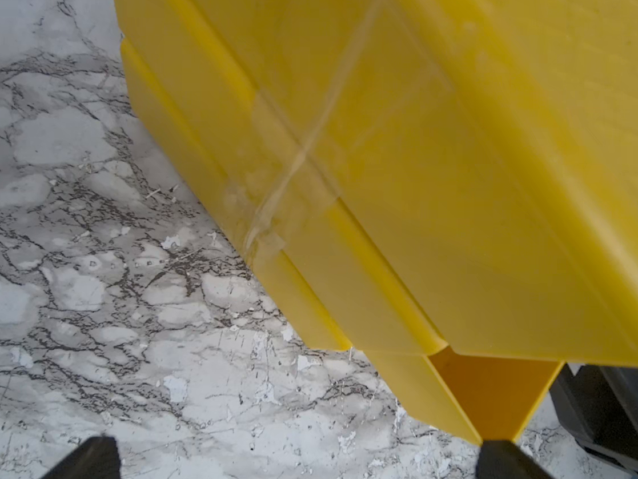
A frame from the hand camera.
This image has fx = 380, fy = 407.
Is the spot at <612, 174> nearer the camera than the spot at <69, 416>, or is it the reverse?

spot at <612, 174>

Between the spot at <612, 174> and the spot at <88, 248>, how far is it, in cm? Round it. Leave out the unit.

26

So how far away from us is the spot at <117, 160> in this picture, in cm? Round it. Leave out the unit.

26

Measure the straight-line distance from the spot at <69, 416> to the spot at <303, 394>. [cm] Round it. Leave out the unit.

15

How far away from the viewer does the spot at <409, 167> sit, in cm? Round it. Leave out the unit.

10

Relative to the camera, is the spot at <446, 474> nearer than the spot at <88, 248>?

no

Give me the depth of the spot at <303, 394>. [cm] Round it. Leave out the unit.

27

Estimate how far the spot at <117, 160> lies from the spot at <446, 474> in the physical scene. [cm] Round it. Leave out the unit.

32

